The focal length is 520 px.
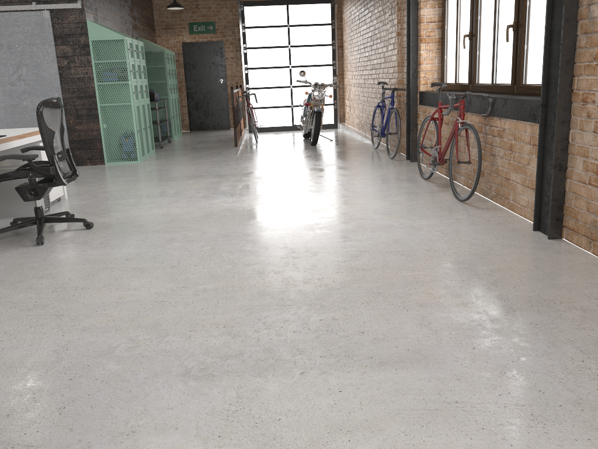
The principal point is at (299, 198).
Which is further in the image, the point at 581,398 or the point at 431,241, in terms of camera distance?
the point at 431,241

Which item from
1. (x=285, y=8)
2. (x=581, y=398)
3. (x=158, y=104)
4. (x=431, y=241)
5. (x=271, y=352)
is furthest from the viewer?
(x=285, y=8)

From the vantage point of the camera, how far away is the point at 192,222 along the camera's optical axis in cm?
437

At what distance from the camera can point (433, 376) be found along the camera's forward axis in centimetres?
199

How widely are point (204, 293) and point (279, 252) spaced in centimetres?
76

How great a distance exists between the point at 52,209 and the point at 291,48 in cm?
862

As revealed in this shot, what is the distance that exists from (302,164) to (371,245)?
3603mm

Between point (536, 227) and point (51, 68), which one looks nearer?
point (536, 227)

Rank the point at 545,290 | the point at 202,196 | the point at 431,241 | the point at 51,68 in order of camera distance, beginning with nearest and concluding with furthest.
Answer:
the point at 545,290, the point at 431,241, the point at 202,196, the point at 51,68

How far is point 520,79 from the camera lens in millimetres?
4477

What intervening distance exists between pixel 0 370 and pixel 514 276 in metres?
2.59

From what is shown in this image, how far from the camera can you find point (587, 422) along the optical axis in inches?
66.8

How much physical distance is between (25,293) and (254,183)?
3.19 meters

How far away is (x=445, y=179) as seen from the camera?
18.5 feet

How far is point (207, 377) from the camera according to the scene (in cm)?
206

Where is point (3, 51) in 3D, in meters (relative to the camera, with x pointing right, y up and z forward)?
(-4.21, 2.09, 7.37)

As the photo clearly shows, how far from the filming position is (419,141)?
233 inches

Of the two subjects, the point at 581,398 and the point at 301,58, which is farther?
the point at 301,58

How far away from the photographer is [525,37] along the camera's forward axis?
4.39m

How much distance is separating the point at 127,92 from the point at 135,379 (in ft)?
20.7

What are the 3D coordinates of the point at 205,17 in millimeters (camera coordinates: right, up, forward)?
(-2215, 4260, 12224)

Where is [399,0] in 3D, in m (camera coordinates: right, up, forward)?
(1.39, 2.73, 7.15)

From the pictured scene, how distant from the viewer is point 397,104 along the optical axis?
747 centimetres
